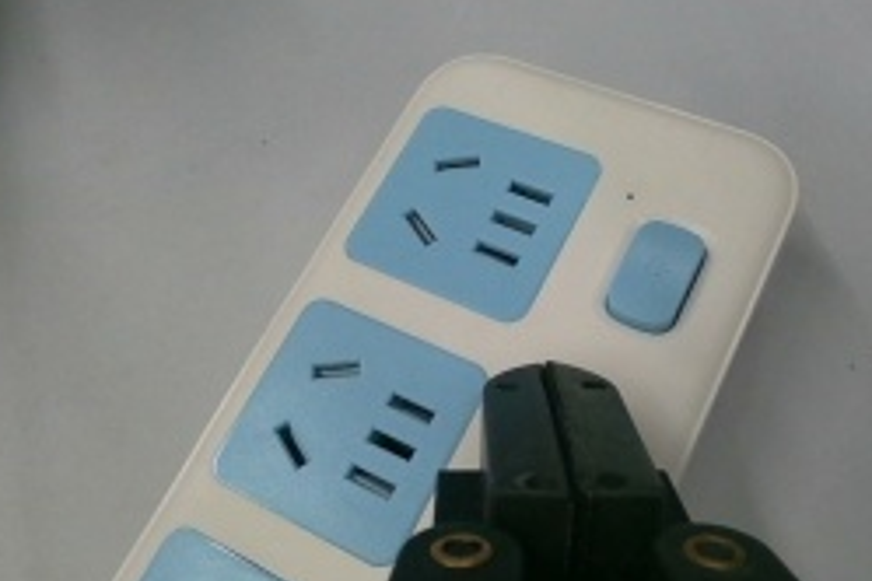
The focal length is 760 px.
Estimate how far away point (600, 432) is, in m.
0.081
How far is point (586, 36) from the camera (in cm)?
17.6
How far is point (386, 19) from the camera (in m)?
0.187
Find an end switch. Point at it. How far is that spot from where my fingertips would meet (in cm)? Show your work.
Where the fingertips would meet: pixel (524, 415), depth ≈ 11.2 cm
End switch: pixel (656, 274), depth ≈ 11.8 cm
Forward = object depth − fingertip depth = 11.8 − 11.2 = 0.6 cm
Right of the fingertips ≈ 2.1 cm
Down from the fingertips ≈ -2.1 cm
Distance = √(forward² + right² + down²) = √(0.6² + 2.1² + (-2.1)²) = 3.0 cm
